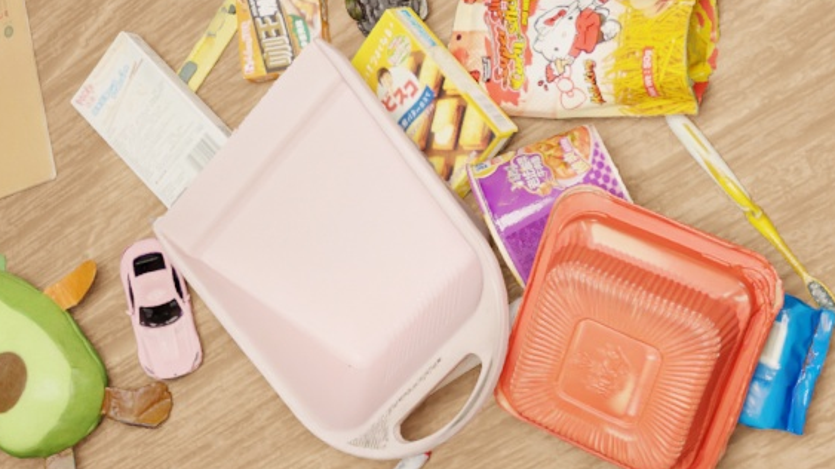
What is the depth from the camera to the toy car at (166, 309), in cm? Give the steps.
Edges: (143, 239), (175, 379)
Actual size parallel to the image plane ≈ 12.3 cm
Size in the image = sqrt((175 - 143)^2 + (379 - 239)^2) = 144 px
Focal length ≈ 1360 px
Distance from the camera = focal length * actual size / size in the image = 1360 * 12.3 / 144 = 116.2 cm
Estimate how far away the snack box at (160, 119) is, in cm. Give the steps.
Edges: (96, 64), (200, 173)
Actual size parallel to the image plane ≈ 13.1 cm
Size in the image = sqrt((200 - 96)^2 + (173 - 64)^2) = 151 px
Distance from the camera = focal length * actual size / size in the image = 1360 * 13.1 / 151 = 118.0 cm
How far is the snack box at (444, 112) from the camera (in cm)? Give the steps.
Edges: (376, 22), (494, 156)
Actual size parallel to the image plane ≈ 14.0 cm
Size in the image = sqrt((494 - 376)^2 + (156 - 22)^2) = 179 px
Distance from the camera = focal length * actual size / size in the image = 1360 * 14.0 / 179 = 106.4 cm
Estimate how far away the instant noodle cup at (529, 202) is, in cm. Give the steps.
Edges: (488, 227), (617, 169)
Actual size parallel to the image plane ≈ 10.4 cm
Size in the image = sqrt((617 - 488)^2 + (227 - 169)^2) = 141 px
Distance from the camera = focal length * actual size / size in the image = 1360 * 10.4 / 141 = 100.3 cm
